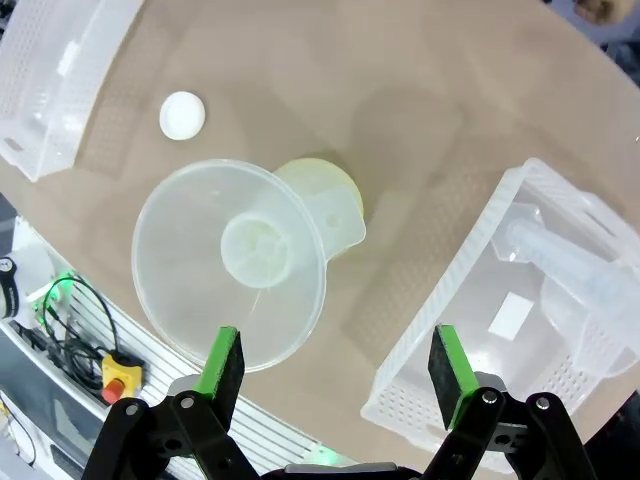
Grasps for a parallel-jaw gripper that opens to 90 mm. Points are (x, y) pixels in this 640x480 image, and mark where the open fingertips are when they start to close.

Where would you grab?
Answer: [[178, 148], [192, 84]]

